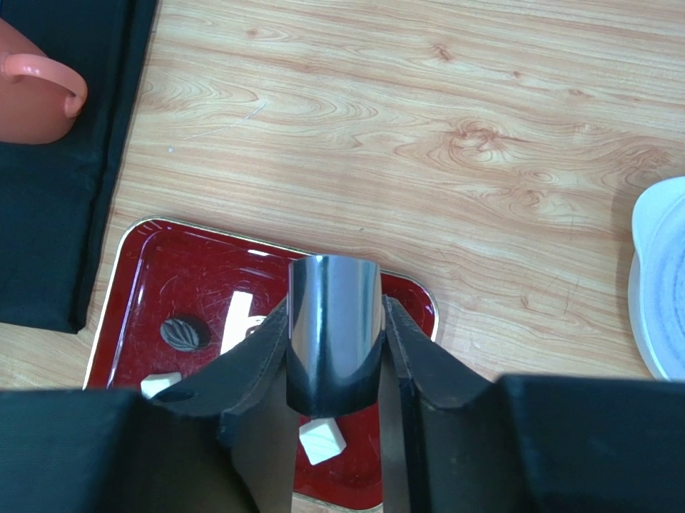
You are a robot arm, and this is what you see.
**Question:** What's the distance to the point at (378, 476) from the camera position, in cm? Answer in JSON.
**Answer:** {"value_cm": 33.0}

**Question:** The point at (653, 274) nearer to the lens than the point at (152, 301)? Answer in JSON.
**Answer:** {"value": true}

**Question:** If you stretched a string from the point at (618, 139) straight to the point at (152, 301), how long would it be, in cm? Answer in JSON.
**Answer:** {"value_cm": 36.6}

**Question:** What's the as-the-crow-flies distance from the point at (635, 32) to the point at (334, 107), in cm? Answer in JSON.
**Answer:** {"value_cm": 22.6}

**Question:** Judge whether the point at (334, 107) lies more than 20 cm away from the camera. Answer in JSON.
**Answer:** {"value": true}

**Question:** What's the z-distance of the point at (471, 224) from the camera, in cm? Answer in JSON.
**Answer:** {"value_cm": 33.7}

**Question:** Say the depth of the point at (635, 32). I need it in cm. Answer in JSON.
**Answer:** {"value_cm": 33.4}

